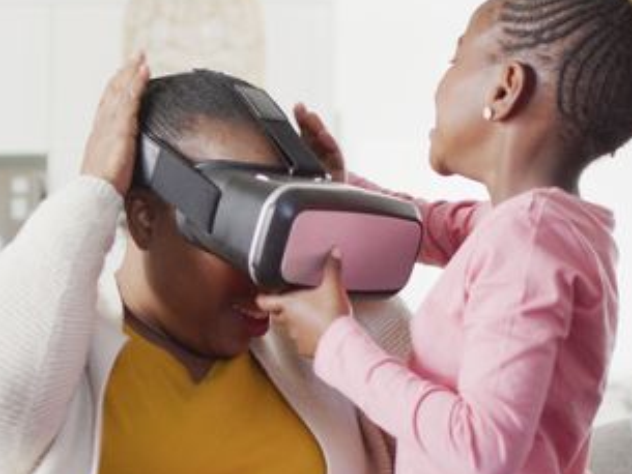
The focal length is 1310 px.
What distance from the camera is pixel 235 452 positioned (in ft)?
3.49

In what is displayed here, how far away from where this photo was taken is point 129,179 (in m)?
1.01

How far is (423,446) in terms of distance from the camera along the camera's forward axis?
87 centimetres

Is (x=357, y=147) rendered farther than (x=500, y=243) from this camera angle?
Yes

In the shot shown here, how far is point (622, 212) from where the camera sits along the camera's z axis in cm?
591

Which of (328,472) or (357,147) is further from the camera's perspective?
(357,147)

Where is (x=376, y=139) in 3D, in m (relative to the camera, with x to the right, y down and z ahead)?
(0.27, -0.44, 5.97)

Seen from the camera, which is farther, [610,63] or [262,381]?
[262,381]

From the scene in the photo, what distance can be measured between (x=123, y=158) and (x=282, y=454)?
281 millimetres

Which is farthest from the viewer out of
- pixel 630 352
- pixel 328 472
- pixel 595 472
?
pixel 630 352

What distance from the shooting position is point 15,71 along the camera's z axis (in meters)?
5.41

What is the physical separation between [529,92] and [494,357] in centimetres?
22

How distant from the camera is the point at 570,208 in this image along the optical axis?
0.94 metres

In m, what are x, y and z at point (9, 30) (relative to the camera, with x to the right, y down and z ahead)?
(-1.28, -0.87, 5.45)

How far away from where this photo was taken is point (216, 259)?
1.01m

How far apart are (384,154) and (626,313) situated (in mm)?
1283

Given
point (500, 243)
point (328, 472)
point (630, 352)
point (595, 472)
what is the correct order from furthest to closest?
point (630, 352)
point (595, 472)
point (328, 472)
point (500, 243)

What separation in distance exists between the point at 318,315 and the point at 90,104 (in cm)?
460

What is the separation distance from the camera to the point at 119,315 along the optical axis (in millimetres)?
1076

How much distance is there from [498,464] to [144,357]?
13.6 inches

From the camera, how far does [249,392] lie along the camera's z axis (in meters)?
1.11

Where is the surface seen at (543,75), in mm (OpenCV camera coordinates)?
(164, -117, 965)

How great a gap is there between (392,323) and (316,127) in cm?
19
